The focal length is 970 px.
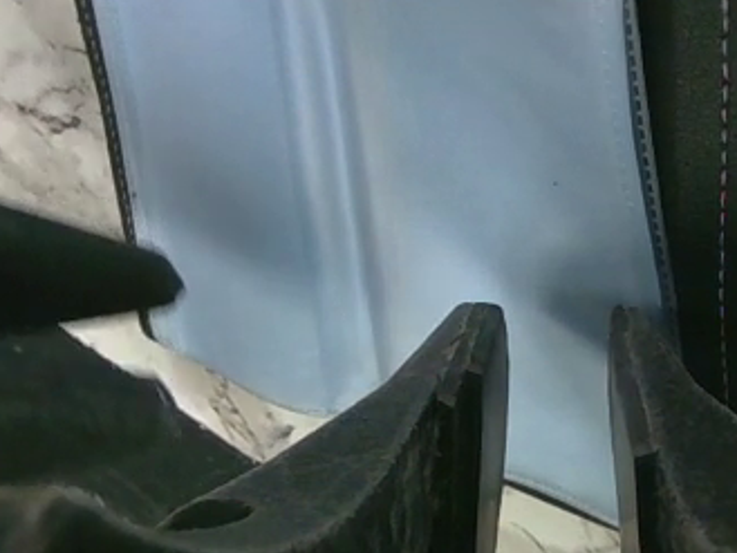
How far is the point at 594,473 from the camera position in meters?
0.16

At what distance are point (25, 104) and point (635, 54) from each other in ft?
0.63

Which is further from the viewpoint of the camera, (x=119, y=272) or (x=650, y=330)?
(x=119, y=272)

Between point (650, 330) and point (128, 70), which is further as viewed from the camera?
point (128, 70)

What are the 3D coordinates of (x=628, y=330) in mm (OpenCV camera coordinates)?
(34, 7, 125)

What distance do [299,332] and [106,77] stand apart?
6.9cm

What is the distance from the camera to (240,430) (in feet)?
0.83

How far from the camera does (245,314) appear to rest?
0.719 feet

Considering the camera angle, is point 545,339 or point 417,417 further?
point 545,339

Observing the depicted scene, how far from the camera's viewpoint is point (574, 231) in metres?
0.14

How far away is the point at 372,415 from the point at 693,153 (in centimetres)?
5.6

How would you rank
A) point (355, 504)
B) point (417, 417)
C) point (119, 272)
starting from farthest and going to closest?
point (119, 272)
point (417, 417)
point (355, 504)

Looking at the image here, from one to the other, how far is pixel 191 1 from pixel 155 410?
12.9 cm

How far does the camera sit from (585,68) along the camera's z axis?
0.13 metres

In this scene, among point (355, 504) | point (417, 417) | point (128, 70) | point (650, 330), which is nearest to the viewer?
point (355, 504)

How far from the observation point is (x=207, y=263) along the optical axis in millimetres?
221

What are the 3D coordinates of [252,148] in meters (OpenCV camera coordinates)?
(-0.021, -0.025, 0.194)

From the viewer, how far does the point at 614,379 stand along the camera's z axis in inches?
4.79

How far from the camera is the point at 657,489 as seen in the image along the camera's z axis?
0.08 meters

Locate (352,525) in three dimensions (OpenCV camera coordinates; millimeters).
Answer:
(-1, 18, 72)

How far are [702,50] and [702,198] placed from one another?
0.02 meters

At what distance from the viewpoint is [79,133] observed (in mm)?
257

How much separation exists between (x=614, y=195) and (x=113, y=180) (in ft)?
0.45
